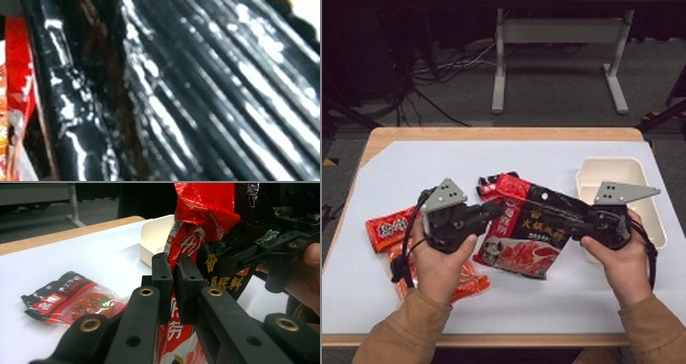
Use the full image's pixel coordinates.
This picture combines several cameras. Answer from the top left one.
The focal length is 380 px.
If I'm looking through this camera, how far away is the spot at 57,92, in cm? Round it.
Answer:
approximately 7 cm
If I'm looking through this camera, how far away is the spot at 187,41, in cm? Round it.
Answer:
approximately 6 cm
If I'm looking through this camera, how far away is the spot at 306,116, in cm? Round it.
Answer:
approximately 6 cm
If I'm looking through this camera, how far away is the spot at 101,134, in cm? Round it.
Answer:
approximately 7 cm
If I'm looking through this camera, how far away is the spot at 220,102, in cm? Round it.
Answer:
approximately 6 cm
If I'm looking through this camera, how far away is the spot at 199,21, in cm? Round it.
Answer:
approximately 6 cm
